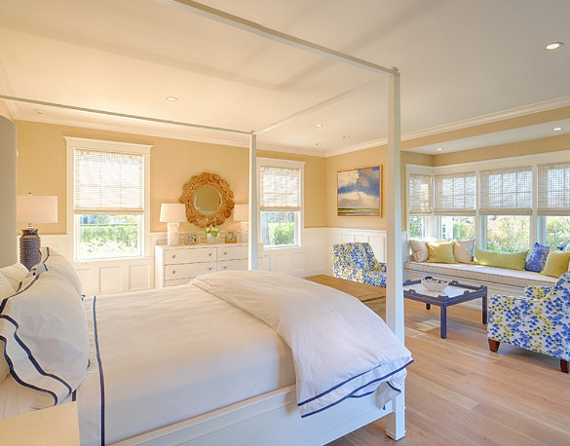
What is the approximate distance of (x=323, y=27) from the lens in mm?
2423

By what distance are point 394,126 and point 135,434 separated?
6.92ft

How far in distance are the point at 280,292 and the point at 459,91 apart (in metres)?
2.94

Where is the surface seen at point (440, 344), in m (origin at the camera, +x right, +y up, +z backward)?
(1.68, -1.30, -3.80)

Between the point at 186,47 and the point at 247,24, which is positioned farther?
the point at 186,47

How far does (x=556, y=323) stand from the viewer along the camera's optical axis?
306 centimetres

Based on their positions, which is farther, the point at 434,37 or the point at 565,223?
the point at 565,223

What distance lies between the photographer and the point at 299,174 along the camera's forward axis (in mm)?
7239

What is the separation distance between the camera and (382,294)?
364cm

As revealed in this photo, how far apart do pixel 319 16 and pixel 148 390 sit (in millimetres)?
2331

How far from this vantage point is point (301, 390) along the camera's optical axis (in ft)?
5.81

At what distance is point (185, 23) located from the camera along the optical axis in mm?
2409

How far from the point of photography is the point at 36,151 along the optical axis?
4821 millimetres

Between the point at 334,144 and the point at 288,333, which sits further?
the point at 334,144

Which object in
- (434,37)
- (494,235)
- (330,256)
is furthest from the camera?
(330,256)

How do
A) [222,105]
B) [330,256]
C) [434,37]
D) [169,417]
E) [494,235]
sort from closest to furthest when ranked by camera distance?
[169,417]
[434,37]
[222,105]
[494,235]
[330,256]

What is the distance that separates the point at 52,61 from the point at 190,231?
3268mm

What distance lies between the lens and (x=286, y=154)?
706 centimetres

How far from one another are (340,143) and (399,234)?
15.1ft

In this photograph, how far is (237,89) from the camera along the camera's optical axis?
3714mm

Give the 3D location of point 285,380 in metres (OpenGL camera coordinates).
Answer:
(0.00, -0.83, -1.91)

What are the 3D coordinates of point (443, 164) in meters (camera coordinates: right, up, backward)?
(2.94, 1.09, -6.42)

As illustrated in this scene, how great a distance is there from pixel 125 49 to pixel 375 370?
2943mm
